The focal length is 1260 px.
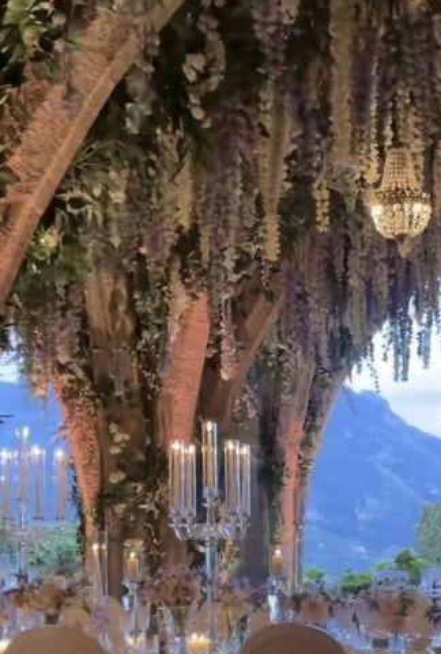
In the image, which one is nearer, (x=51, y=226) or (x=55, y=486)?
(x=51, y=226)

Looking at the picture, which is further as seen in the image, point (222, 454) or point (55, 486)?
point (222, 454)

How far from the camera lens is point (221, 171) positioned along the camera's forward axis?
4.93 meters

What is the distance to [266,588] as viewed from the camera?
6.95 meters

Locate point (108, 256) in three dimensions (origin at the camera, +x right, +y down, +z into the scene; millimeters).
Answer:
(-546, -340, 6251)

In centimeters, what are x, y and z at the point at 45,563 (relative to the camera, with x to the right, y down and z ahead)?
(-135, 183, 969)

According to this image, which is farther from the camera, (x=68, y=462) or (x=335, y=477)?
(x=335, y=477)

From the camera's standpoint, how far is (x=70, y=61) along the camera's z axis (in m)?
3.40

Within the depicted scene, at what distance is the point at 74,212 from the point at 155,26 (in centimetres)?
84

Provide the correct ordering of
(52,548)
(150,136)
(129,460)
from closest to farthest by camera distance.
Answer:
1. (150,136)
2. (129,460)
3. (52,548)

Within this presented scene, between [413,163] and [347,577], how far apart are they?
7730mm

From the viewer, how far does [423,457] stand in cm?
3870

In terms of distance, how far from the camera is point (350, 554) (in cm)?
3072

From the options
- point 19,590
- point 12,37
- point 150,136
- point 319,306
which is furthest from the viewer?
point 319,306

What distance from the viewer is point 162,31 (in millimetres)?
4217

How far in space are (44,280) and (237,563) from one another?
17.8 feet

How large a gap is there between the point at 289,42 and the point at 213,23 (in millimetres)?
785

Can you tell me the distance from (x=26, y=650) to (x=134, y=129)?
1975 millimetres

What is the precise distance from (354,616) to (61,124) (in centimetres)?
310

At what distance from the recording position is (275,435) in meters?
11.0

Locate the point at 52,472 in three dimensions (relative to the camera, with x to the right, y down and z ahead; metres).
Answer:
(-0.92, 0.80, 6.93)

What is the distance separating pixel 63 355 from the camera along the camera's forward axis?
292 inches

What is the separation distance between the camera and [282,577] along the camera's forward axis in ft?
24.4
